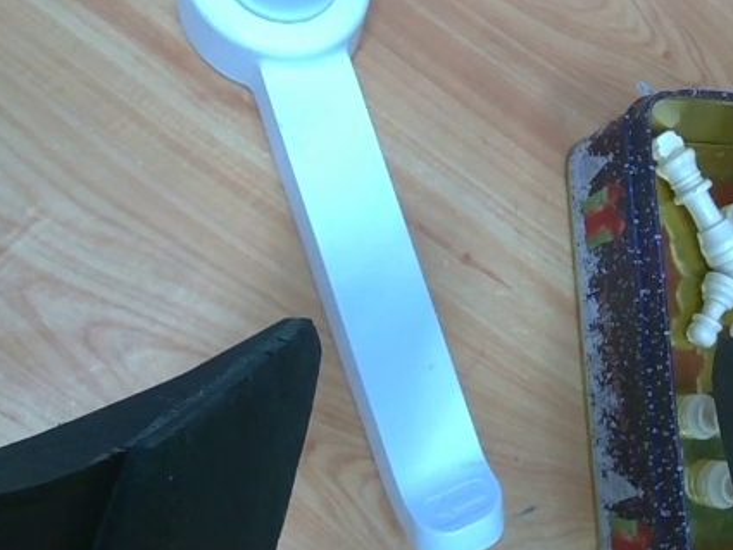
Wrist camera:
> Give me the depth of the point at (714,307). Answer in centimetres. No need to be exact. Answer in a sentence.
The camera is 26 cm from the point at (714,307).
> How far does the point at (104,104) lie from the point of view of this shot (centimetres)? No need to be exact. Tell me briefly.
Close to 25 cm.
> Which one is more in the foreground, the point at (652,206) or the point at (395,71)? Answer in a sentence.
The point at (652,206) is nearer.
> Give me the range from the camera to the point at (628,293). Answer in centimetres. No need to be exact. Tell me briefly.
23 cm, roughly.
